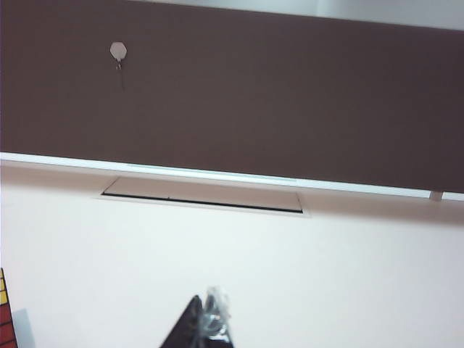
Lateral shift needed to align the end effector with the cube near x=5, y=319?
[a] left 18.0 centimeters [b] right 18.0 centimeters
[a] left 18.0 centimeters
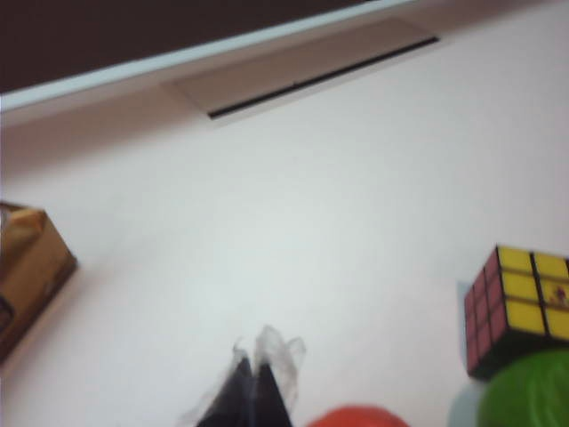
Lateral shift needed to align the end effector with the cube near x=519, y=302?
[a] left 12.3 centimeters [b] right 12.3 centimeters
[b] right 12.3 centimeters
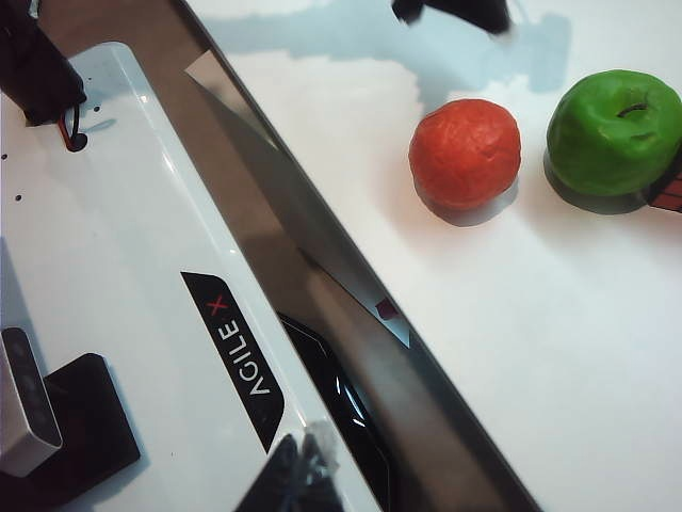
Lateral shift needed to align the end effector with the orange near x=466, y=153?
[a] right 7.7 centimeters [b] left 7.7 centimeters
[a] right 7.7 centimeters
